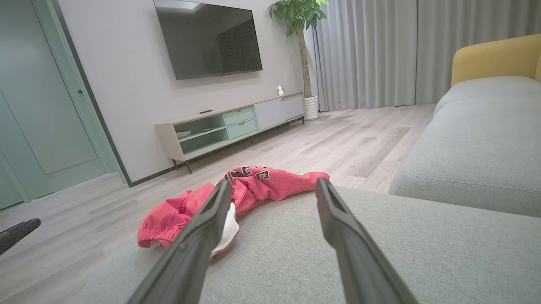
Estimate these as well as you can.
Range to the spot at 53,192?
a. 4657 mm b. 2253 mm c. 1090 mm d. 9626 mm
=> b
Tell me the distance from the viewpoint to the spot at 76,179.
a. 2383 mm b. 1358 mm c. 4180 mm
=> a
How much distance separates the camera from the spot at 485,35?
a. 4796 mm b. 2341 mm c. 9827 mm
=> b
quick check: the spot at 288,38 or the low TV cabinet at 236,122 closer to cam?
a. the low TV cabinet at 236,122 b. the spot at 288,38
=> a
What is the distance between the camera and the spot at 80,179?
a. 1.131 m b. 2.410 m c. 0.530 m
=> b
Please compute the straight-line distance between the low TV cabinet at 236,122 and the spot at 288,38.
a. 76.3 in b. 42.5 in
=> a
